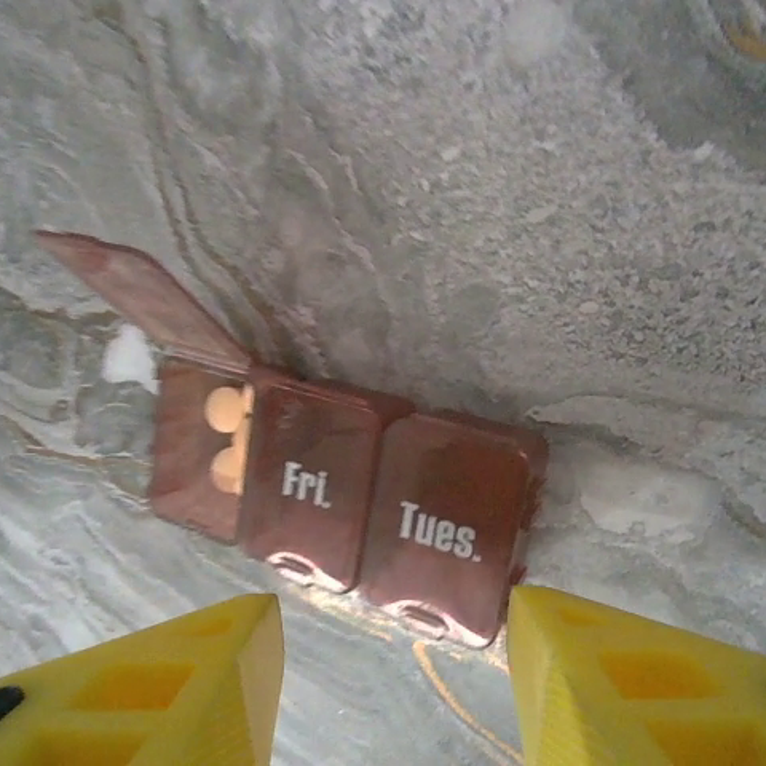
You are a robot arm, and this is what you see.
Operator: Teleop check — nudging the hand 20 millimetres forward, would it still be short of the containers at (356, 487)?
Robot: yes
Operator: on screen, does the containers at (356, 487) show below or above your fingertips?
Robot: above
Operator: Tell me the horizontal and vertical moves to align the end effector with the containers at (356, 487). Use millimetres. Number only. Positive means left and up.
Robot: [+7, +2]
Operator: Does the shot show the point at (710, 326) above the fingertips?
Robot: yes
